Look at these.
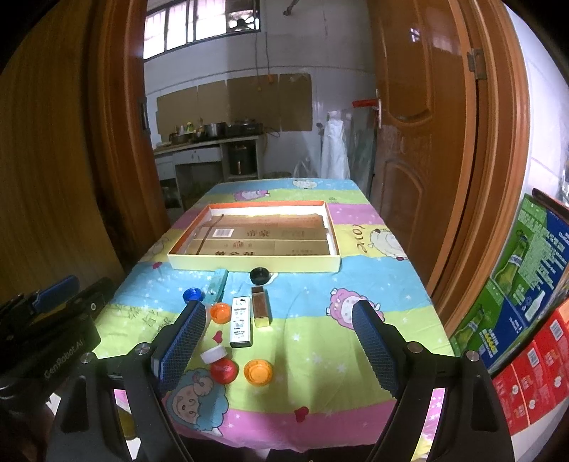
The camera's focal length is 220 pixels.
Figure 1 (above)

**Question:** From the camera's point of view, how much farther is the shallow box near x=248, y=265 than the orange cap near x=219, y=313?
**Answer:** approximately 6.7 centimeters

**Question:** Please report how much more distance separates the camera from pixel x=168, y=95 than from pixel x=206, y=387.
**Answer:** approximately 167.7 centimeters

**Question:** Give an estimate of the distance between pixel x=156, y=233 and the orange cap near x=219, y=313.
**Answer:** approximately 31.4 centimeters

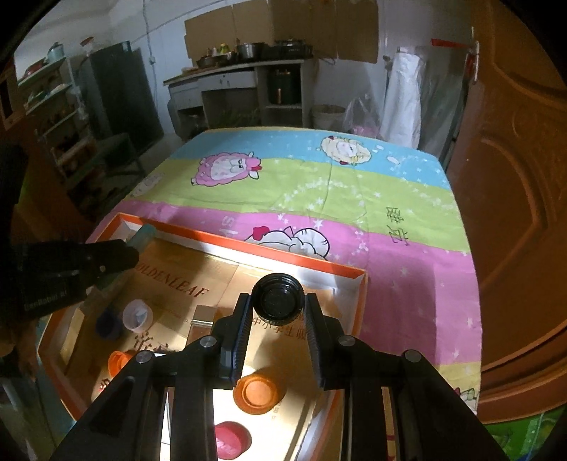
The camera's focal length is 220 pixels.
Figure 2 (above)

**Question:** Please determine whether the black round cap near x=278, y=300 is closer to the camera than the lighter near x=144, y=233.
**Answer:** yes

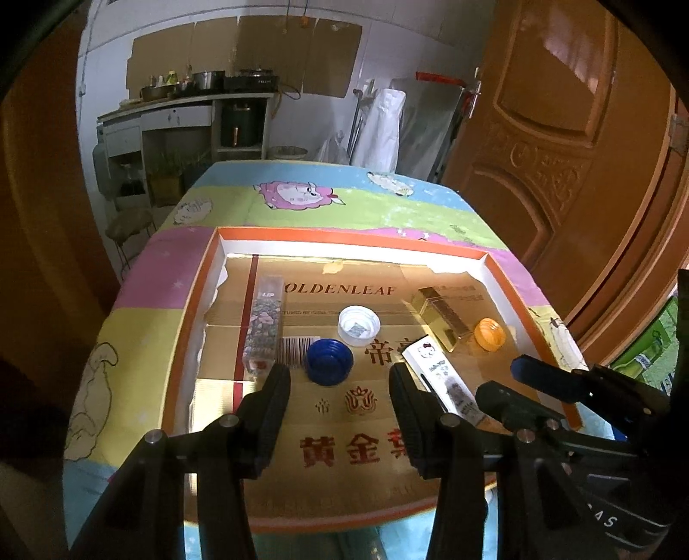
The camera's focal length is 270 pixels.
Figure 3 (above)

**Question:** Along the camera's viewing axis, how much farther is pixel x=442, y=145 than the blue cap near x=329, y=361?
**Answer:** approximately 86.2 centimeters

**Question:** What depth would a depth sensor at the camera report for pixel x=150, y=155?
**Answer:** approximately 119.3 centimeters

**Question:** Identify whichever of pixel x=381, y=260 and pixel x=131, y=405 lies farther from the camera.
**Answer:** pixel x=381, y=260

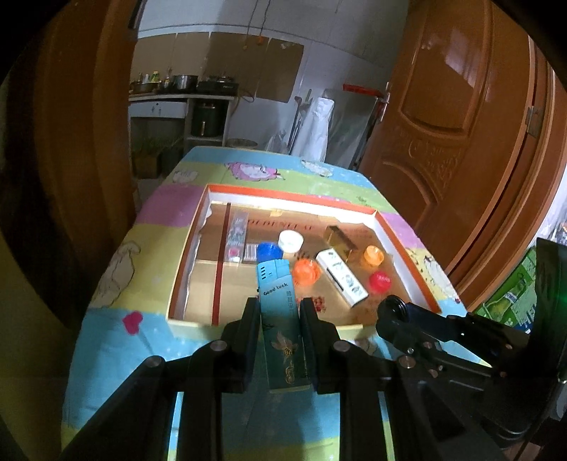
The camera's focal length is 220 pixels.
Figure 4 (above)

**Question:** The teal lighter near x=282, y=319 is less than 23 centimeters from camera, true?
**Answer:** yes

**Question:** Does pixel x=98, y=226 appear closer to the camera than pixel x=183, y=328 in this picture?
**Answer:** no

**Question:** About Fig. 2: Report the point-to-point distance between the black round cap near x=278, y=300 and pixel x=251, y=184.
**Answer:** approximately 20.4 centimeters

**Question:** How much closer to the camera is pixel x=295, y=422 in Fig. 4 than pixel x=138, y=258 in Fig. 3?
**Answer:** 8.2 centimeters

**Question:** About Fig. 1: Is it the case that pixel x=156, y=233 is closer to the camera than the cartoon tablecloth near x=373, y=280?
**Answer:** no

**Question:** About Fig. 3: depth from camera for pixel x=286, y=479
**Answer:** approximately 12.2 centimeters

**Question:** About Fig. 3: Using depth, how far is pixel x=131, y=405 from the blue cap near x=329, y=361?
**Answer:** approximately 14.0 centimeters

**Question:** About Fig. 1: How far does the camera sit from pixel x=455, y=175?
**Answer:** approximately 45.7 centimeters

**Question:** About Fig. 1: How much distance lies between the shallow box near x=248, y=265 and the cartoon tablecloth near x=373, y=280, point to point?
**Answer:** approximately 20.2 centimeters

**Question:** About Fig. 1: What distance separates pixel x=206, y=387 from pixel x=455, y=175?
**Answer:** approximately 72.9 centimeters

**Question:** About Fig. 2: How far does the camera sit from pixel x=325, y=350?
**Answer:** approximately 7.4 centimeters

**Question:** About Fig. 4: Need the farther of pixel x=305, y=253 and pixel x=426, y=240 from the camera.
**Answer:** pixel x=426, y=240

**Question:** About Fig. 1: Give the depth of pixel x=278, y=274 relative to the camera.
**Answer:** approximately 35.0 centimeters

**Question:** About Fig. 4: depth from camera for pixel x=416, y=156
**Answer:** approximately 70.3 centimeters

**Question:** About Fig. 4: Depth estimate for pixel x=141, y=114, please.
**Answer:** approximately 118.0 centimeters

